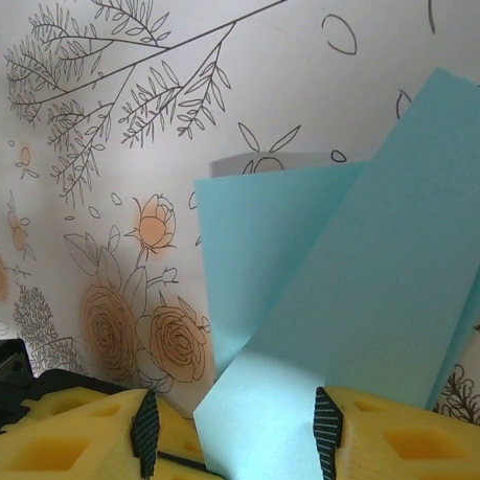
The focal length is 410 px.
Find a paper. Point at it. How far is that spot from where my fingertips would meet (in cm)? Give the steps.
Where the fingertips would meet: at (237, 406), depth ~ 9.3 cm
Paper: at (365, 318), depth ~ 8.6 cm
Ahead = object depth - fingertip depth = 8.6 - 9.3 = -0.7 cm
Right of the fingertips ~ 2.7 cm
Down from the fingertips ~ -2.1 cm
Straight-line distance = sqrt(ahead**2 + right**2 + down**2) = sqrt((-0.7)**2 + 2.7**2 + (-2.1)**2) = 3.5 cm
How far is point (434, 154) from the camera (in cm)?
7.4
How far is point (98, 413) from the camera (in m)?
0.077
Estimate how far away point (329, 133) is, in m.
0.090
